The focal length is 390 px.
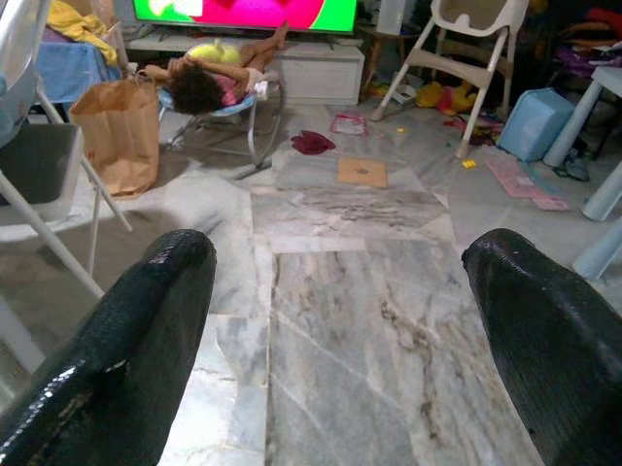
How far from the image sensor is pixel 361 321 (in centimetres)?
105.2

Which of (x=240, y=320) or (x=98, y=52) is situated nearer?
(x=240, y=320)

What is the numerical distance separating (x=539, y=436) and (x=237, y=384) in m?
0.897

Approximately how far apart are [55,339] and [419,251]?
103.9 cm

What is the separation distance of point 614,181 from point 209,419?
158.5 cm

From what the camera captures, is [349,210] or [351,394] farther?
[349,210]

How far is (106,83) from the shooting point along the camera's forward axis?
1.338 metres

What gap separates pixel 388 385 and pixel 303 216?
0.660 m

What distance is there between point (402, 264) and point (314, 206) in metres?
0.392

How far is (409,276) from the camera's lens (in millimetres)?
1200

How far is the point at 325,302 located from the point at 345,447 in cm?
37.7

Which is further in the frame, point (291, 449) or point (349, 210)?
point (349, 210)

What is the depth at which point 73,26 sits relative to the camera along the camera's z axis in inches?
56.11

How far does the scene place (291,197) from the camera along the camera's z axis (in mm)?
1469

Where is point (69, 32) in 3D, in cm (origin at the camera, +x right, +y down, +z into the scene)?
(-86.6, -70.6, 141.7)

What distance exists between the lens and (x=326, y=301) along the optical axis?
3.595 feet

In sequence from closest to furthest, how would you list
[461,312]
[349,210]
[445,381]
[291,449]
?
[291,449]
[445,381]
[461,312]
[349,210]

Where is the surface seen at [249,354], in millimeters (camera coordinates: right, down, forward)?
(-147, 304, 950)

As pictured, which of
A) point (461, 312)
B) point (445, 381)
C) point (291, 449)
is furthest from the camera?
point (461, 312)

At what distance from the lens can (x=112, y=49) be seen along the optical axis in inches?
59.57

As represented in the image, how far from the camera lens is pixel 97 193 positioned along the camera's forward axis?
1079mm

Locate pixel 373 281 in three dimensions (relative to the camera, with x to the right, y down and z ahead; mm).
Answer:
(187, 156, 1170)

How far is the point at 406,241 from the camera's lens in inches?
52.24
